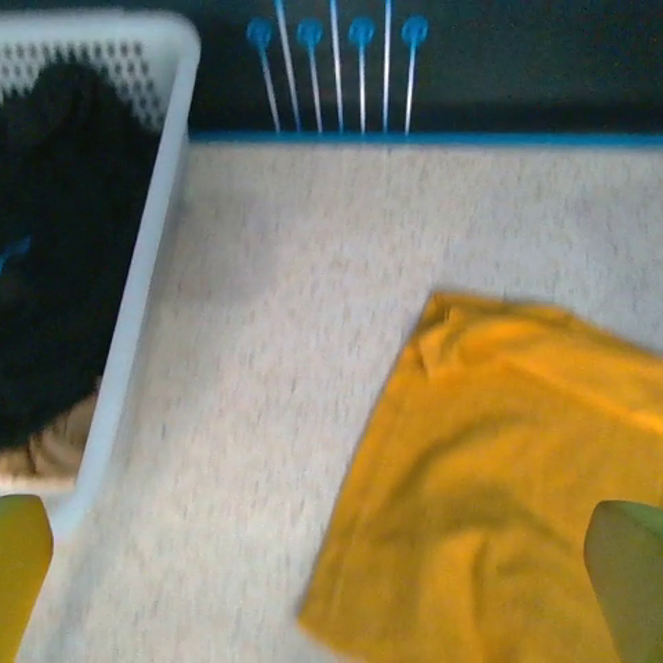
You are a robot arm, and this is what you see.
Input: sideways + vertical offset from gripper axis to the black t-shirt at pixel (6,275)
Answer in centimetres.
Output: left 19.1 centimeters and down 4.6 centimeters
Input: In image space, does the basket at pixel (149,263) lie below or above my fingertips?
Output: above
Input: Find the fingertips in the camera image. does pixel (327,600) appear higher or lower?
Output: lower
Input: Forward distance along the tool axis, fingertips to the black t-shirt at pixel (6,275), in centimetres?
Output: about 23.6 centimeters
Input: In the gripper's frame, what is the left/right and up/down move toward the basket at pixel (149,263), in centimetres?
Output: left 9.3 centimeters and down 3.0 centimeters
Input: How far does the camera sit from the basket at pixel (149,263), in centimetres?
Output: about 29.9 centimeters
